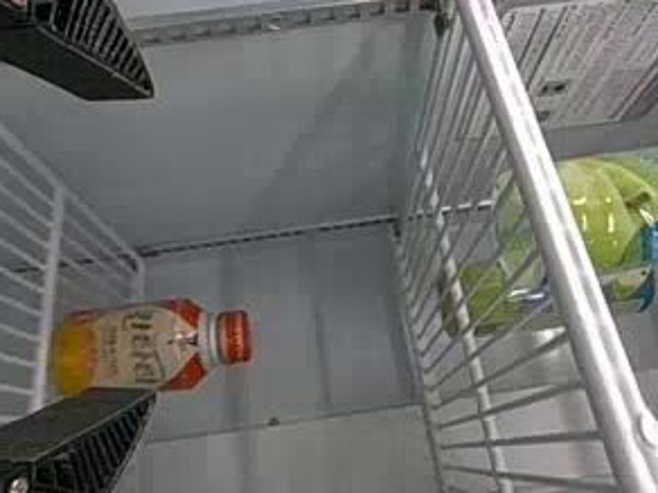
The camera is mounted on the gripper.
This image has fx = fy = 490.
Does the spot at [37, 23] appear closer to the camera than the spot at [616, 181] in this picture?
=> yes
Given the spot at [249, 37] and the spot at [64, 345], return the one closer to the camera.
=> spot at [249, 37]
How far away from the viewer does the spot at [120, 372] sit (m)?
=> 0.320
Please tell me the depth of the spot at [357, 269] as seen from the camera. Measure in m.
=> 0.538
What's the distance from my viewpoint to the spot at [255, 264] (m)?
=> 0.541
